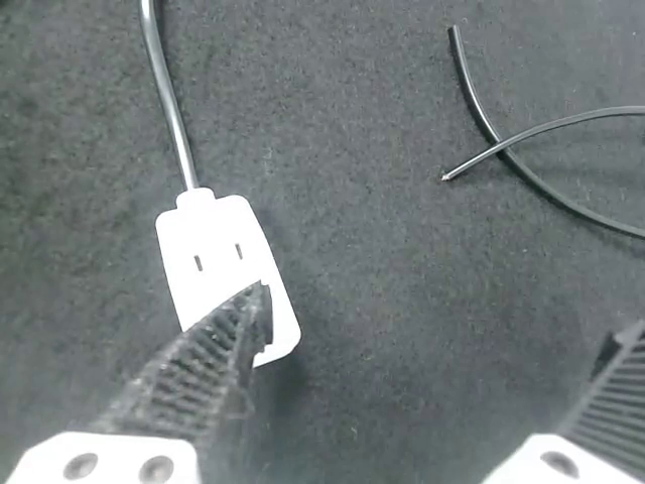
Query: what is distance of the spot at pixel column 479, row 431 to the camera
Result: 15.6 centimeters
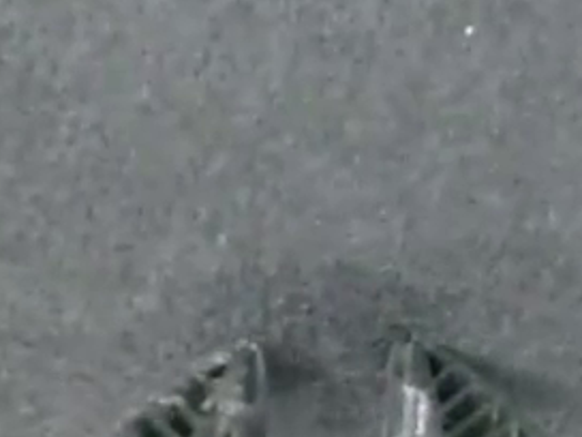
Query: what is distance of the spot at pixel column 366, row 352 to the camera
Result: 11.9 centimeters
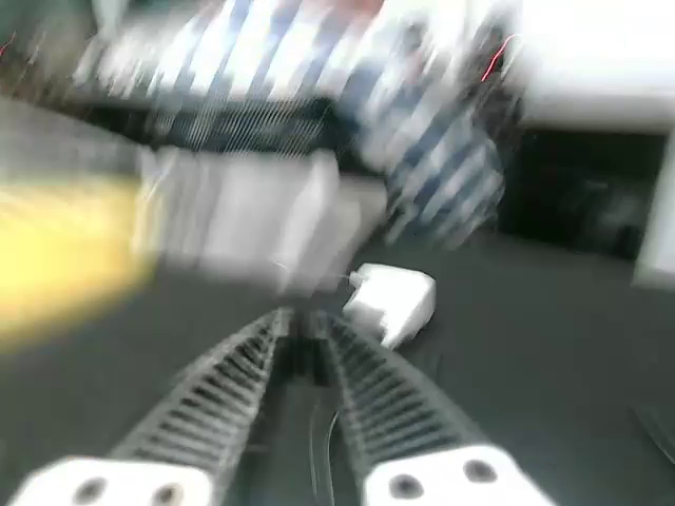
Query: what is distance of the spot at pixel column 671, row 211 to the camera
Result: 118.6 centimeters
